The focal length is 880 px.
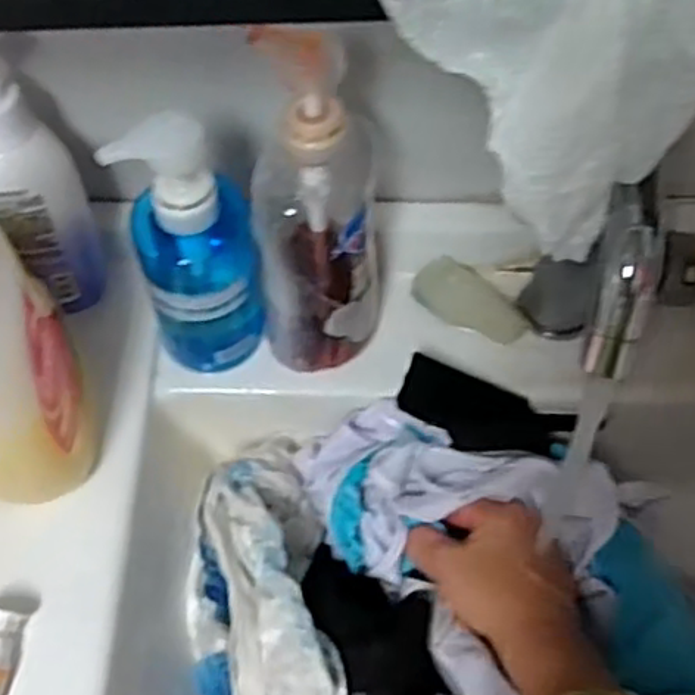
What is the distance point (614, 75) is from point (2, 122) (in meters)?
0.323

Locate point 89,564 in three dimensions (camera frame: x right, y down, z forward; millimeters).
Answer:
(-151, 127, 507)

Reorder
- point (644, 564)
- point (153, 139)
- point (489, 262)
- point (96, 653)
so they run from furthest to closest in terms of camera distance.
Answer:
point (489, 262)
point (644, 564)
point (96, 653)
point (153, 139)

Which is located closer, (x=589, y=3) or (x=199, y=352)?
(x=589, y=3)

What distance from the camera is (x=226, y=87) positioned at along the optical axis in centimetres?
51.8

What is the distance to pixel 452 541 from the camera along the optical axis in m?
0.527

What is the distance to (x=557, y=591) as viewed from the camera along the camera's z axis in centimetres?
50.5

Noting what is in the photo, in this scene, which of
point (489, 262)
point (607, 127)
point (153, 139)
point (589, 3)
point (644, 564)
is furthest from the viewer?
point (489, 262)

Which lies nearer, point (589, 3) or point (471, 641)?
point (589, 3)

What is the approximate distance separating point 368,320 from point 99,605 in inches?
9.41

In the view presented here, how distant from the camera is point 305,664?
46.1 centimetres

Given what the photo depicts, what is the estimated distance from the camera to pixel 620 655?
0.517 metres

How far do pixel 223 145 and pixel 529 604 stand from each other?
321mm

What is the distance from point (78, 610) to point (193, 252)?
0.703 ft

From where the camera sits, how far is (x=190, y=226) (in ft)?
1.569

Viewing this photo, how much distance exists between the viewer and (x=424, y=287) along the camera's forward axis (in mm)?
591

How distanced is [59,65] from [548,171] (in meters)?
0.312

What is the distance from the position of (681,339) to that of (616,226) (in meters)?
0.221

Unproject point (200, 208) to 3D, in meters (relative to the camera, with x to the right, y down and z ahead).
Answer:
(-0.080, -0.076, 0.470)

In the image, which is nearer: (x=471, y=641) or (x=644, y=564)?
(x=471, y=641)

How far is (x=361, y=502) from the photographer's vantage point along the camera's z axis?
54.3 centimetres

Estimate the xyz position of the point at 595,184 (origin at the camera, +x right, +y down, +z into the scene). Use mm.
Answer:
(100, -66, 366)

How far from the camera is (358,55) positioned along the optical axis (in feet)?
1.586
